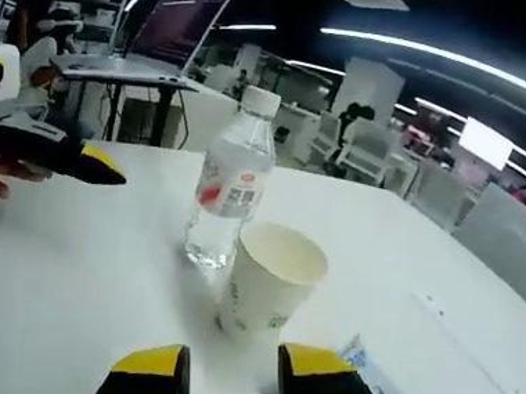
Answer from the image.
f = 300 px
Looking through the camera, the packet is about 0.201 m away.
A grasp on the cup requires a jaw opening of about 0.056 m.
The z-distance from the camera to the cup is 0.182 m.
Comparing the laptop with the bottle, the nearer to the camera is the bottle.
